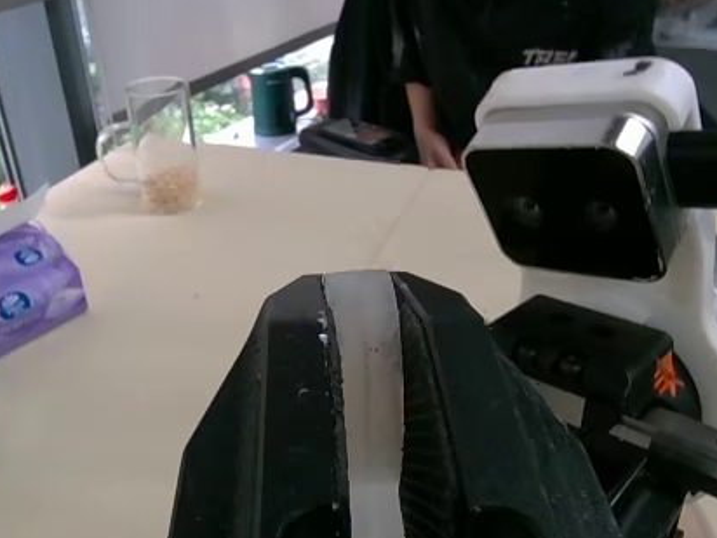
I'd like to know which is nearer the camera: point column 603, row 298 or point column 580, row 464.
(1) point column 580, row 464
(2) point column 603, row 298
1
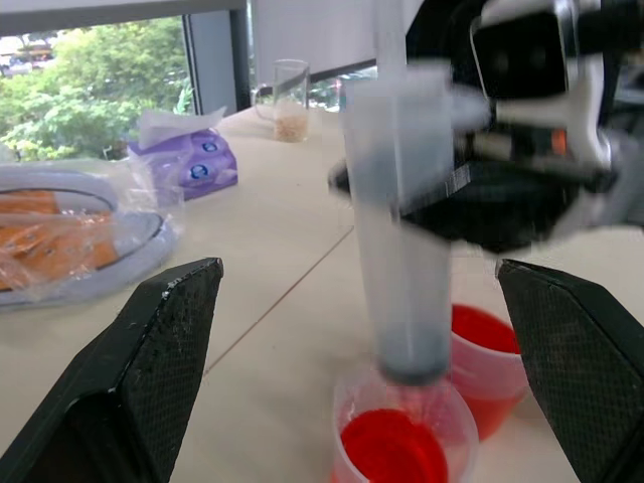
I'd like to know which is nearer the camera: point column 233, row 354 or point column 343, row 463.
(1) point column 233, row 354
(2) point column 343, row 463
2
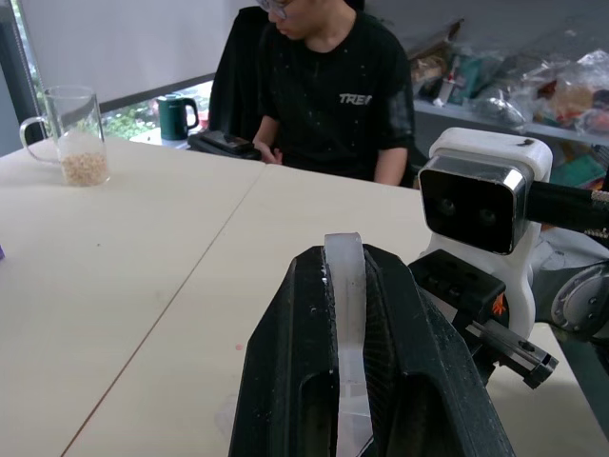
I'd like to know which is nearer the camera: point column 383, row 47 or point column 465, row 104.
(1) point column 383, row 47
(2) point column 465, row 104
1
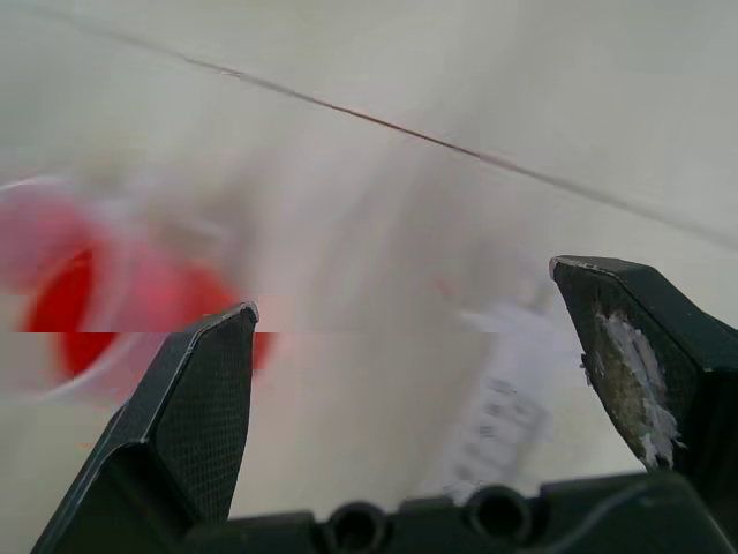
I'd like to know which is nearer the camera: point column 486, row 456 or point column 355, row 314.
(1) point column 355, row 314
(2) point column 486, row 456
2
